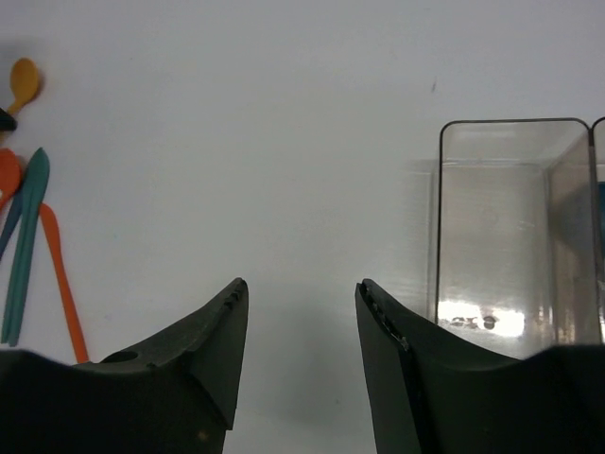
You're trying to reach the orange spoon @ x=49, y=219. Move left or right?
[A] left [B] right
[A] left
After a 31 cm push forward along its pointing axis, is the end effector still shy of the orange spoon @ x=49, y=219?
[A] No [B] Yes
[A] No
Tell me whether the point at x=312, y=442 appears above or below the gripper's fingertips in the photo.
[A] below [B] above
[A] below
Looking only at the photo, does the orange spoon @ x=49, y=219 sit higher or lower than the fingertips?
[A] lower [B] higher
[B] higher
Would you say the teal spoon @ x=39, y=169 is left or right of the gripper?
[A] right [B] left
[B] left
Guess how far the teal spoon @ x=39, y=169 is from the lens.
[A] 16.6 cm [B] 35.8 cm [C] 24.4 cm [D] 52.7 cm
[B] 35.8 cm
